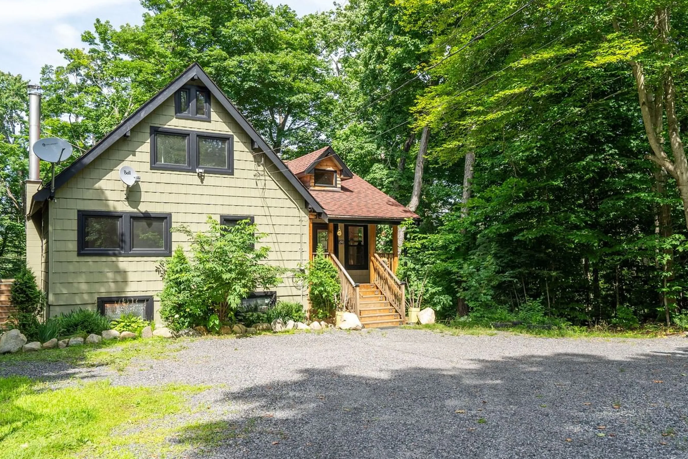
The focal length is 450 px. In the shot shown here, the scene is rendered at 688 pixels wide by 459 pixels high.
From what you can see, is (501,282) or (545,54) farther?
(501,282)

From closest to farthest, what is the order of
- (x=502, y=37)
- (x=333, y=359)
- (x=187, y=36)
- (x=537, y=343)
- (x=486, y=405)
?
(x=486, y=405)
(x=333, y=359)
(x=537, y=343)
(x=502, y=37)
(x=187, y=36)

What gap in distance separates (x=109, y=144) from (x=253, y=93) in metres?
14.4

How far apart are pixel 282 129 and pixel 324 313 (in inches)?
633

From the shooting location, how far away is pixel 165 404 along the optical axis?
17.3 ft

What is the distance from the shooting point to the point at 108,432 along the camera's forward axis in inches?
172

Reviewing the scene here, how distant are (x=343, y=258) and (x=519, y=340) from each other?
7704mm

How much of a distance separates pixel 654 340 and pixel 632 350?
1766 mm

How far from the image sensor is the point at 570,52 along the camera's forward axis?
10.9 m

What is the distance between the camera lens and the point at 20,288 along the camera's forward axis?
35.1ft

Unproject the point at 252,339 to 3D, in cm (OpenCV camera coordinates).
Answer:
(-217, 262, 1053)

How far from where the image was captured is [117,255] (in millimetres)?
11713

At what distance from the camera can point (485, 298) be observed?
44.9ft

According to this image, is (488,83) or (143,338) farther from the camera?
(488,83)

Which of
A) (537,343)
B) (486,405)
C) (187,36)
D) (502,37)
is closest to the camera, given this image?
(486,405)

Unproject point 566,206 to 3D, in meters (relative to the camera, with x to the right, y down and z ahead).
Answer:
(6.88, -0.69, 13.65)

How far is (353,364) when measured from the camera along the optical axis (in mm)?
7586

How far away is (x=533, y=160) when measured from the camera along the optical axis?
14.1m

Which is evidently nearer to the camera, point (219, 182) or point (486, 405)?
point (486, 405)

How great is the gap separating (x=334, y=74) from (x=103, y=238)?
22.3 m

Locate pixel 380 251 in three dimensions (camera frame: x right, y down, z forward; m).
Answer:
(1.47, 0.90, 17.78)

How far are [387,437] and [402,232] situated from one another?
14.2 m

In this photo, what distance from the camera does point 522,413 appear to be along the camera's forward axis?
4730 mm
